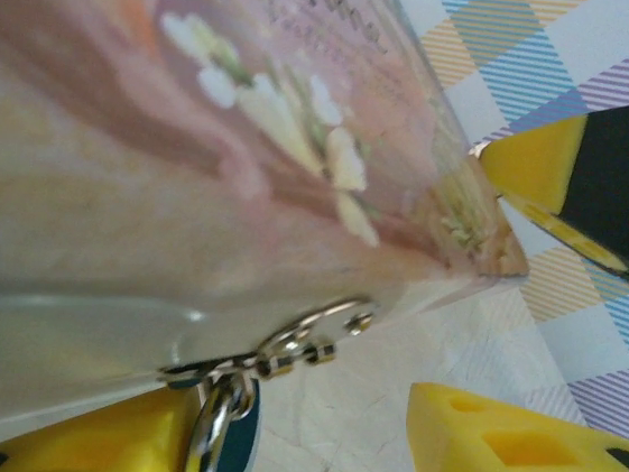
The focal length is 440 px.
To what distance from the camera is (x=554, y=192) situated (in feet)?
0.50

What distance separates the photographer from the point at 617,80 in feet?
1.78

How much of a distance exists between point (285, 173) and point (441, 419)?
1.91 inches

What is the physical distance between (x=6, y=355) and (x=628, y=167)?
17.1cm

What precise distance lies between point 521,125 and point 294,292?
24.54 inches

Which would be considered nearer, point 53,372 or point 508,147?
point 53,372

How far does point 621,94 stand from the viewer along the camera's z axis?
21.38 inches

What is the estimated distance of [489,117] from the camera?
61.9 cm

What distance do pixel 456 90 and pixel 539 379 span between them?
1.313ft

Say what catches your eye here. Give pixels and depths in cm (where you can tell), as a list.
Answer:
- small clasp [307,334]
- padlock [212,446]: 7.6 cm

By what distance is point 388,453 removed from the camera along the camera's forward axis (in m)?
0.19

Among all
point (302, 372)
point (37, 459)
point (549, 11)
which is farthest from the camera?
point (549, 11)

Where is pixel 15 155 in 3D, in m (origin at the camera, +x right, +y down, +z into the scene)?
(-0.028, -0.008, 0.040)

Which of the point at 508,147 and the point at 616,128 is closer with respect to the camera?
the point at 616,128

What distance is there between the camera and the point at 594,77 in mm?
555

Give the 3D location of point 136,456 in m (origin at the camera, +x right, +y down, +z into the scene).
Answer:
(-0.025, 0.031, 0.061)

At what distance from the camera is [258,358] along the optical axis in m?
0.08

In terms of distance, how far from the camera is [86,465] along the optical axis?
2.54 inches
